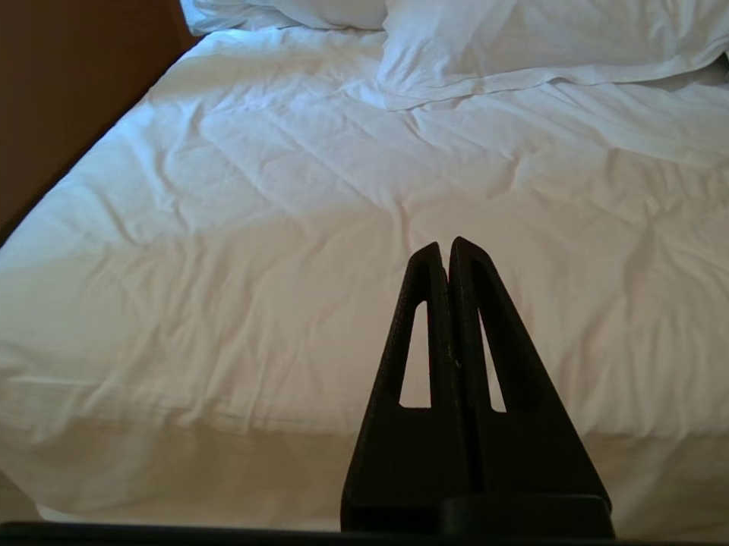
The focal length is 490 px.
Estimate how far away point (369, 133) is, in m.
0.783
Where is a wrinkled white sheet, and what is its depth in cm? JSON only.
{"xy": [146, 357], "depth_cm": 48.7}
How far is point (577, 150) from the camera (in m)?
0.732
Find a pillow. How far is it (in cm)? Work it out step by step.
Position in the image: (467, 46)
Edge pixels: (384, 54), (720, 54)
Size in the image = 720 − 384 = 336 px
Physical size ≈ 60.2 cm
Distance from the camera = focal length × physical size ÷ size in the image = 490 × 60.2 ÷ 336 = 87.8 cm
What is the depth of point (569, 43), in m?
0.863
